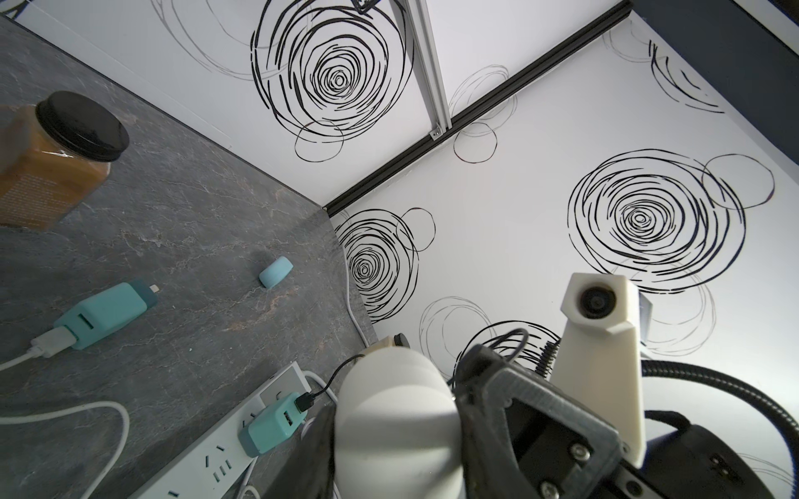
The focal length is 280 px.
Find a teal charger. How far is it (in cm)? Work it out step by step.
Position in the image: (273, 426)
Opposite edges: (266, 407), (287, 439)
Span in the image = √((287 - 266)² + (439 - 407)²) = 38 px
Real span ≈ 3.3 cm
Depth = focal length × real span / span in the image = 280 × 3.3 / 38 = 24.3 cm
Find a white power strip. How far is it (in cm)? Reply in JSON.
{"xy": [215, 458], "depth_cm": 23.0}
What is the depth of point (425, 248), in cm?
78.4
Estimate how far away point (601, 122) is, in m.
0.699
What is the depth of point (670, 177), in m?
0.633
